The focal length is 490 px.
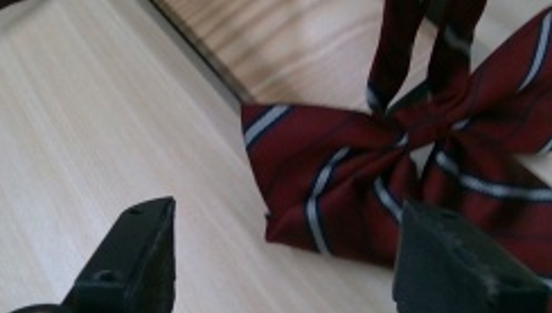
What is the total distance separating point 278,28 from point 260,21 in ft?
0.035

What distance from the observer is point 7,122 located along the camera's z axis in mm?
265

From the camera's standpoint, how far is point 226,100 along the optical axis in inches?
9.91

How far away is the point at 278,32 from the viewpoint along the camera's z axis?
0.253 m

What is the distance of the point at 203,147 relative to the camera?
0.243 metres

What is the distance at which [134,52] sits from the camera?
0.271 m

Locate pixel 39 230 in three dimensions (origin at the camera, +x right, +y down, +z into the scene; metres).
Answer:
(-0.120, 0.037, 0.237)

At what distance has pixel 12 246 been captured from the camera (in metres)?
0.236

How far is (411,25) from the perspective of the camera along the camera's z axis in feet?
0.554

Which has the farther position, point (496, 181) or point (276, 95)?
point (276, 95)

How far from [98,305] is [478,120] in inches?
6.72

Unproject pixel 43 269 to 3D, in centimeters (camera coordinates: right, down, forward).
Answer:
(-11.4, 5.5, 22.9)

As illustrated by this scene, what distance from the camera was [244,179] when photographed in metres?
0.234

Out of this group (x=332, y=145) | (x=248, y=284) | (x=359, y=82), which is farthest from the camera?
(x=359, y=82)

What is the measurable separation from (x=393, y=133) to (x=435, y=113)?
18 mm

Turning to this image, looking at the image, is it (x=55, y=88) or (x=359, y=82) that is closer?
(x=359, y=82)

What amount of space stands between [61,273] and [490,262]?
0.681ft

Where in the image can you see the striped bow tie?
(390,170)
